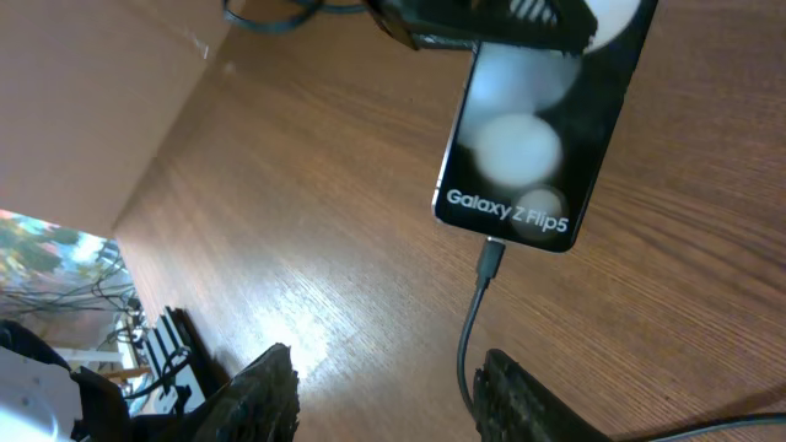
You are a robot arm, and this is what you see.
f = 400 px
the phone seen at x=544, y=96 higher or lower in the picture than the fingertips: higher
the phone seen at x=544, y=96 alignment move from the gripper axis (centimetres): right: 7 and up: 5
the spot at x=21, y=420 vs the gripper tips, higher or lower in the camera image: lower
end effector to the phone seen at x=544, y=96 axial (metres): 0.12
